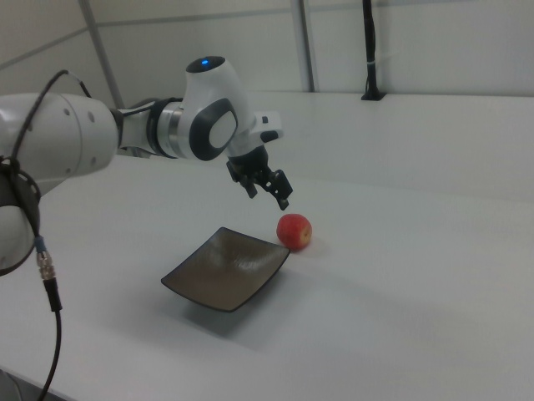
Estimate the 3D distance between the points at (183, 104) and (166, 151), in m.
0.089
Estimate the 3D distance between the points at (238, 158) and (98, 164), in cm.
34.1
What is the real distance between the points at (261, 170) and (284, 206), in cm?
10.1
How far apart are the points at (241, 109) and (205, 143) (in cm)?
11.3
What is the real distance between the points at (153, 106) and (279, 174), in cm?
26.8
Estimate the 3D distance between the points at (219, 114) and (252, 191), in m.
0.306
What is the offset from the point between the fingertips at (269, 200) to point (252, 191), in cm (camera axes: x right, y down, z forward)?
-3.6, -2.0, 1.8
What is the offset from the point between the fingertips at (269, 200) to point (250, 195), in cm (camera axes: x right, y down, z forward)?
-4.0, -1.3, 1.7
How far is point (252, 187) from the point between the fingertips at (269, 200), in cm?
4.9
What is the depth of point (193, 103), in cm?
82.3
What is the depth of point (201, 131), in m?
0.812
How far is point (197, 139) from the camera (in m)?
0.813
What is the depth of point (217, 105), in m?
0.835
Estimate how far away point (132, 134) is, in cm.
84.6
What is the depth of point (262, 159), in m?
0.978
